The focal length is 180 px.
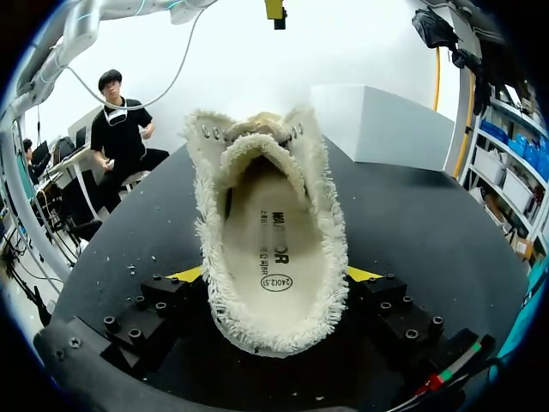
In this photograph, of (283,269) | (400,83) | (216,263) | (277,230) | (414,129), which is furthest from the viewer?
(400,83)

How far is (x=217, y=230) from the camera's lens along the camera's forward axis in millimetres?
87

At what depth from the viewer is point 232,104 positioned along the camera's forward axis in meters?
1.291

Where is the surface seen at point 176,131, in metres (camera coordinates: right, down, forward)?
(-0.907, -0.659, 1.379)

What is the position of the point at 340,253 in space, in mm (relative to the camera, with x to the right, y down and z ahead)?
(31, 24, 82)

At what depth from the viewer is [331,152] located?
0.337m

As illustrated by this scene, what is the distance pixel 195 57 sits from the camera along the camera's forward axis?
998 millimetres

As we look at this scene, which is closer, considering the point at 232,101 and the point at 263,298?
the point at 263,298

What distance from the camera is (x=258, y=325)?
0.207 ft

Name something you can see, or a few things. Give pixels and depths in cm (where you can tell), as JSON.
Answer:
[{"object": "shoe", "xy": [270, 172]}, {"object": "insole", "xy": [267, 233], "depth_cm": 11.8}]

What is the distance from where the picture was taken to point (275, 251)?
4.28 inches

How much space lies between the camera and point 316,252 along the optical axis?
9.8 centimetres

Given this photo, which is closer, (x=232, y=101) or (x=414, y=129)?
(x=414, y=129)

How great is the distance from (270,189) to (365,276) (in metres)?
0.090

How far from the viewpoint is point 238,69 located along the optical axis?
111.2 centimetres

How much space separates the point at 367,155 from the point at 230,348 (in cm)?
33.6

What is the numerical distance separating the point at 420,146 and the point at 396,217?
0.783 feet

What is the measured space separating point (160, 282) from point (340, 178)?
24.3 centimetres
